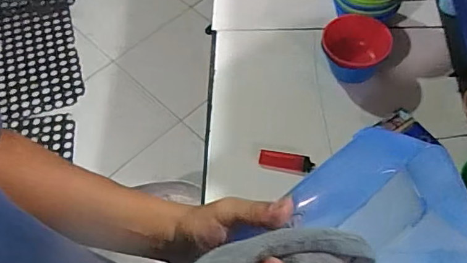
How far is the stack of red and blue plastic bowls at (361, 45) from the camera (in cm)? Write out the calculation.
Endpoints: (321, 48), (392, 48)
Actual size ≈ 11.3 cm
Apparent size = 392 - 321 = 71 px
Focal length ≈ 480 px
Depth = focal length * actual size / apparent size = 480 * 11.3 / 71 = 76.4 cm
